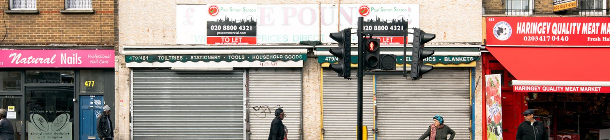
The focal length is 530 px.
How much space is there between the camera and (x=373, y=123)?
1252cm

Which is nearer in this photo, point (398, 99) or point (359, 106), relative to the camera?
point (359, 106)

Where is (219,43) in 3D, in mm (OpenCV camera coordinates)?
(-2020, -627, 12539)

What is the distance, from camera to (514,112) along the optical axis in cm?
1264

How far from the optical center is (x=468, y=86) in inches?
493

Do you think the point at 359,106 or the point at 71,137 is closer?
the point at 359,106

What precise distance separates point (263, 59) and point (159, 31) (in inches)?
102

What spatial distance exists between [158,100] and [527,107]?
8.95m

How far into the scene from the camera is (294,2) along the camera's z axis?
40.9ft

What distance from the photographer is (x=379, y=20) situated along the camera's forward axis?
12.5 m

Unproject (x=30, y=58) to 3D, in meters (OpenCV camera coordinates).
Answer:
(-6.67, -0.28, 12.84)

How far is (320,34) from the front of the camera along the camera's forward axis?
40.9ft

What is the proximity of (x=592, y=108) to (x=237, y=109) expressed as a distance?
9216mm

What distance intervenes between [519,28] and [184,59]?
7.90 metres

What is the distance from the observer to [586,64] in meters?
11.9

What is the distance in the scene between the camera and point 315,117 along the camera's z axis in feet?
41.0

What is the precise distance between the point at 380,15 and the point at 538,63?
3689 mm

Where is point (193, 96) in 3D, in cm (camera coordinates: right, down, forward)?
(-264, 63, 1249)

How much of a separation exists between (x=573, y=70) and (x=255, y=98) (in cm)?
712

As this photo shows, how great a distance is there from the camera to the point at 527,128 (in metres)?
9.82

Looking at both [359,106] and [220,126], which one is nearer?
[359,106]
